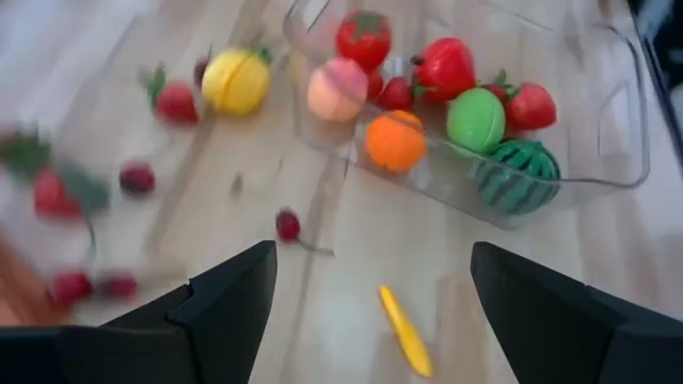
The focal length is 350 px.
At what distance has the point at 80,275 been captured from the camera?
215 mm

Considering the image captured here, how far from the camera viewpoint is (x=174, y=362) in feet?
0.175

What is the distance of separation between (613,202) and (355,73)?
0.287 metres

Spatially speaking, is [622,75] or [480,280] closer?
[480,280]

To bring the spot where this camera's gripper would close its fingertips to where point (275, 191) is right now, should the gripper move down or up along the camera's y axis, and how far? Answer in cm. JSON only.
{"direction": "up", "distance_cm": 2.2}

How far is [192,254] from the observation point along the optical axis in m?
0.249

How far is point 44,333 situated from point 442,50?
13.46 inches

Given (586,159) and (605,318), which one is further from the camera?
(586,159)

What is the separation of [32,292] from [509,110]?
0.399m

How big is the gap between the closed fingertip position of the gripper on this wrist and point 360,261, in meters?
0.164

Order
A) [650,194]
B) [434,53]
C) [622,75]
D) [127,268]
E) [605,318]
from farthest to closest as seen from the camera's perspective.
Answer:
[622,75]
[650,194]
[434,53]
[127,268]
[605,318]

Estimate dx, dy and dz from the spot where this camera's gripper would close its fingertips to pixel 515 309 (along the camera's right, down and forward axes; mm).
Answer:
(32, 9, -26)

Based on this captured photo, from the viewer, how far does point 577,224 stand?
1.063ft

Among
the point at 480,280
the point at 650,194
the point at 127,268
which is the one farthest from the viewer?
the point at 650,194

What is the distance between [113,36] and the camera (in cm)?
31.8

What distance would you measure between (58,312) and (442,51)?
13.91 inches

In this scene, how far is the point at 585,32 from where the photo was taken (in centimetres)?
46.3

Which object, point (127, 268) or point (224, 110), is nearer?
point (127, 268)

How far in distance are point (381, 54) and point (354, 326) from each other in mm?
239

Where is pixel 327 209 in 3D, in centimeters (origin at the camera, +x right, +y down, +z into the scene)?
(-1.4, 1.2, 28.3)

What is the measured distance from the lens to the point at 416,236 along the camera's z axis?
0.946 feet

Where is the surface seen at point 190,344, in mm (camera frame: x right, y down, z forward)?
(-26, 25, 58)

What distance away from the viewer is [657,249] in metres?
0.328

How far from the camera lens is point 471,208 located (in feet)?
1.012

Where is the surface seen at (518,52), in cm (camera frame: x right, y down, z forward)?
(21.2, -17.5, 41.9)

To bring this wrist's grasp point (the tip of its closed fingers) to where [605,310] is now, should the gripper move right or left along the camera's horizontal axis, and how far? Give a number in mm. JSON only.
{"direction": "right", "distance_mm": 38}

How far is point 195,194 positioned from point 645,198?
435 millimetres
